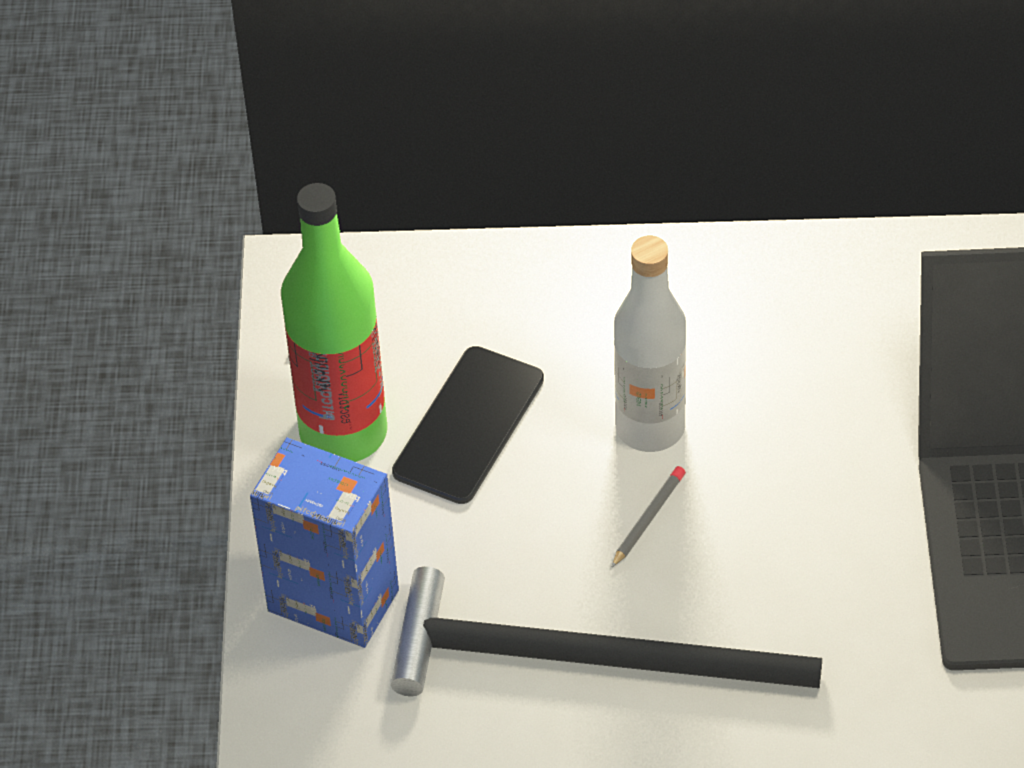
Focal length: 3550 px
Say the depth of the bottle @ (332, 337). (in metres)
2.88m
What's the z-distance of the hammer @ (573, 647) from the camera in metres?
2.86m
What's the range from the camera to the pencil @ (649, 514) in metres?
2.96m
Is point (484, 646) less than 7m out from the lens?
yes
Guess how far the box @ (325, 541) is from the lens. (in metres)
2.80m
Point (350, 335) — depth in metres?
2.88m
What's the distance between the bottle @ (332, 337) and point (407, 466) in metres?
0.17m
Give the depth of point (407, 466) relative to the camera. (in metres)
3.00m
